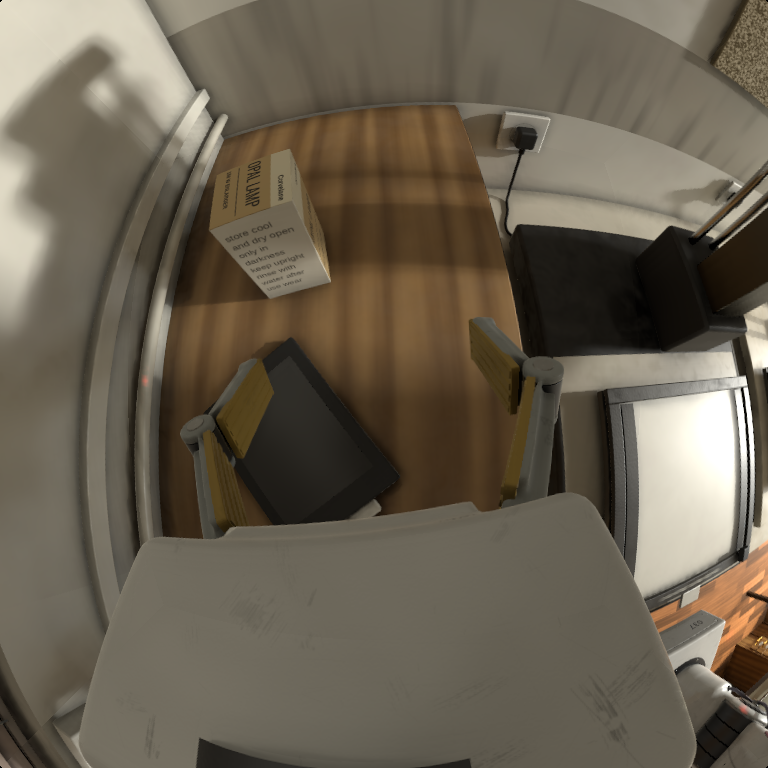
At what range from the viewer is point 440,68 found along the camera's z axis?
0.307 m

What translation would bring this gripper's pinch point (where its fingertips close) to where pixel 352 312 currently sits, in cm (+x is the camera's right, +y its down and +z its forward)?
(-2.1, -5.9, 13.8)

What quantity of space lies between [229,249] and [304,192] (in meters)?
0.085

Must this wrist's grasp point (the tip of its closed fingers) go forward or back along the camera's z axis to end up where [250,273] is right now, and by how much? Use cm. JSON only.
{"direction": "forward", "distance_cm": 9.7}

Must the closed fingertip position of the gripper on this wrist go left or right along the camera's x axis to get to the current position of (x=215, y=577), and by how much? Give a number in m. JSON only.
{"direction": "left", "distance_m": 0.020}

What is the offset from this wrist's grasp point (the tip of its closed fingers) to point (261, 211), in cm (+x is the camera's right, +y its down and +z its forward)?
(-7.8, -11.2, 2.7)

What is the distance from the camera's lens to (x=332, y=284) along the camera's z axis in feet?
1.044

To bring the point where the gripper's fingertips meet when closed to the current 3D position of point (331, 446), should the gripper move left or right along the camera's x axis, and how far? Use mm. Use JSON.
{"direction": "left", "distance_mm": 35}

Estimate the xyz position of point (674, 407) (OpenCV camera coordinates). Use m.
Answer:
(0.461, 0.037, 0.373)

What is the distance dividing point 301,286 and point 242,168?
0.133 m

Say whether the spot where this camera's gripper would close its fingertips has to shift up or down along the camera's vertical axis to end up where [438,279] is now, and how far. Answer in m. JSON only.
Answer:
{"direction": "up", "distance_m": 0.093}

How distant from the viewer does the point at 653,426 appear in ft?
1.219

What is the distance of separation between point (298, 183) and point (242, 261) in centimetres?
8.1

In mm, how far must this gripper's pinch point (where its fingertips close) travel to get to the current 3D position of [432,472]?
145

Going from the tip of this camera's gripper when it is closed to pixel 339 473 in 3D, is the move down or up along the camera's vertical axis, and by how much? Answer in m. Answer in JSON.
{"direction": "down", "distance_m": 0.087}

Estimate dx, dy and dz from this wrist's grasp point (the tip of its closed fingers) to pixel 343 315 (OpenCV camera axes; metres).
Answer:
(-0.030, -0.056, 0.138)

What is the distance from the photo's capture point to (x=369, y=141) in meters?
0.363

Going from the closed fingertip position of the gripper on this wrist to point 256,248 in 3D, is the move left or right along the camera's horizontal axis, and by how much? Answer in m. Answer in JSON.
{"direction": "left", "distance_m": 0.095}

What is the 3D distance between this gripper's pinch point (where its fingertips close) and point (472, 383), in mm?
146

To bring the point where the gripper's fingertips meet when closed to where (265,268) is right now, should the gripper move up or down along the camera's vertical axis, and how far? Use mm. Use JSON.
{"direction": "up", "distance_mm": 93}
